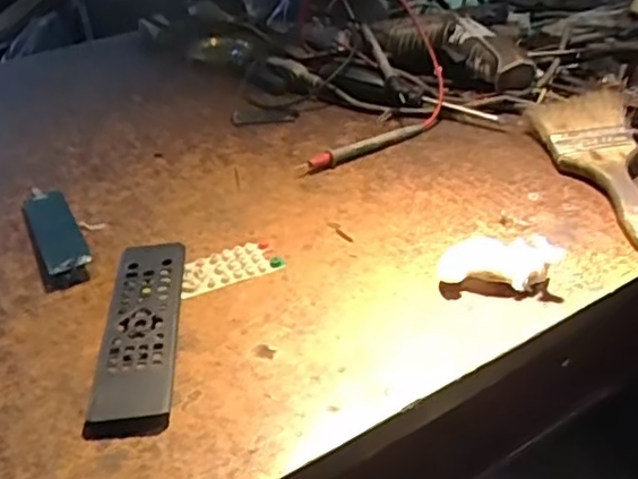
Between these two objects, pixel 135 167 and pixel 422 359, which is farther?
pixel 135 167

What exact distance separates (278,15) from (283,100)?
221 millimetres

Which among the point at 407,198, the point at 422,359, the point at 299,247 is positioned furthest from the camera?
the point at 407,198

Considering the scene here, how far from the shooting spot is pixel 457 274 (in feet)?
1.376

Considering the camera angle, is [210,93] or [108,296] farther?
[210,93]

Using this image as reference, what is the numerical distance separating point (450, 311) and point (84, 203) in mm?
280

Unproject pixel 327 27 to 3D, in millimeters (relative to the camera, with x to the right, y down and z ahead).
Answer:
(9, -228, 748)

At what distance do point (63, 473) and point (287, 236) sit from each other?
209mm

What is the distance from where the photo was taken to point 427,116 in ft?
1.983

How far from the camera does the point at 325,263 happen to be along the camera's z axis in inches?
17.46

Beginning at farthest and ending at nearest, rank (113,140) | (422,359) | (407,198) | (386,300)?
1. (113,140)
2. (407,198)
3. (386,300)
4. (422,359)

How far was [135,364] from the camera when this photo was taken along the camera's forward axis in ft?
1.187

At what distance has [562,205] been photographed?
493 millimetres

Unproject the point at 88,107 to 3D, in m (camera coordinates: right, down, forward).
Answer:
(-0.213, -0.122, 0.644)

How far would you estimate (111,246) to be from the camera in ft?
1.523

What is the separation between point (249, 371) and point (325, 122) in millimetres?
308

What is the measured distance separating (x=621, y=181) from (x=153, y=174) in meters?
0.349

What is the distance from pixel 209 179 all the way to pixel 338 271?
0.508 feet

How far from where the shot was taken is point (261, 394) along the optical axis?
0.356 meters

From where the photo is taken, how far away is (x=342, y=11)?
73.8cm

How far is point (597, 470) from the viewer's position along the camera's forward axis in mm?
1110

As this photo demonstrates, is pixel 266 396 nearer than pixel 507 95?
Yes

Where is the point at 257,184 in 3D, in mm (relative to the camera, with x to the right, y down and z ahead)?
(-47, -42, 529)
